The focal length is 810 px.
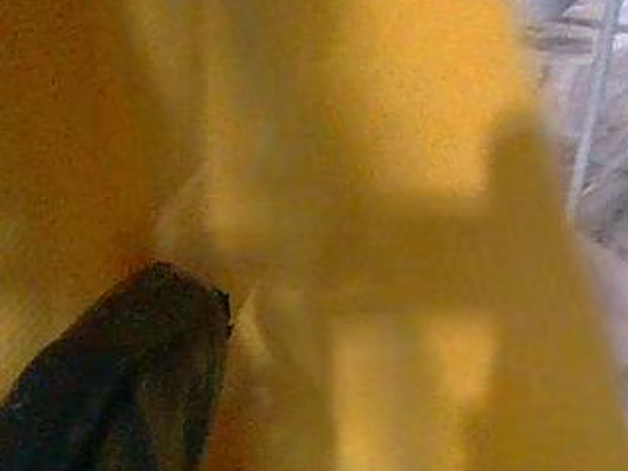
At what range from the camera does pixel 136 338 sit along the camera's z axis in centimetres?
8.0

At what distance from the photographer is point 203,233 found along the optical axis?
0.324ft

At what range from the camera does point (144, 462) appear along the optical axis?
2.97 inches

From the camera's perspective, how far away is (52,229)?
3.79 inches

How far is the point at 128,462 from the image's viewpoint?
72 millimetres

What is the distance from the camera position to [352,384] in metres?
0.106
